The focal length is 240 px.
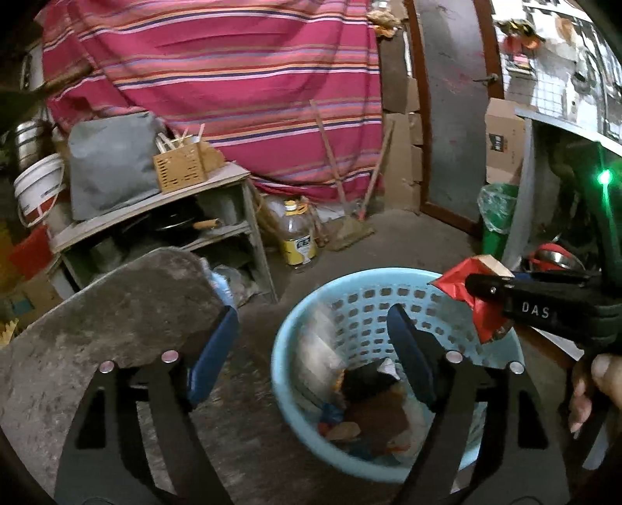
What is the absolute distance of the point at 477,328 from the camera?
0.555 ft

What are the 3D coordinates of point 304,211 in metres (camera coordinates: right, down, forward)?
(-0.031, -0.159, 1.045)

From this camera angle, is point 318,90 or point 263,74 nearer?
point 263,74

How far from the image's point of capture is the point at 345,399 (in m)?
0.322

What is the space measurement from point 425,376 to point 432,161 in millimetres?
1584

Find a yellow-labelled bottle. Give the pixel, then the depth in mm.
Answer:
[297,237], 1099 mm

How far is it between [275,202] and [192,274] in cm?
93.1

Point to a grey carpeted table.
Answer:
(97, 311)

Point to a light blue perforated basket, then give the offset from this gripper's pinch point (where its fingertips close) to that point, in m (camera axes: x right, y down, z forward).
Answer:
[296, 350], offset (-0.015, 0.066, 0.091)

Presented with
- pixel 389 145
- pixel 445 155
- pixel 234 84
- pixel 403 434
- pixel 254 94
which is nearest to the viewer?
pixel 403 434

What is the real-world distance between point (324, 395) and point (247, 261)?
0.815 m

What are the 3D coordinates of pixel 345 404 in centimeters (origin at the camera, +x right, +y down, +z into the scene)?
(5.4, 24.7, 31.9)

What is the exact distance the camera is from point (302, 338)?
24.3cm

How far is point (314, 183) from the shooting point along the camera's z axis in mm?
1310

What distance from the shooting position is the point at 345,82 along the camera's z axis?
1130 mm

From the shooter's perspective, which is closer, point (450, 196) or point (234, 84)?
point (234, 84)

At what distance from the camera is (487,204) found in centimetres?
75.2

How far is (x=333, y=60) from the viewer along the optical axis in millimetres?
1034

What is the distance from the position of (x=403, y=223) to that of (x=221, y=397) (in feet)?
4.943

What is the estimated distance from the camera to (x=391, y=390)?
313 millimetres
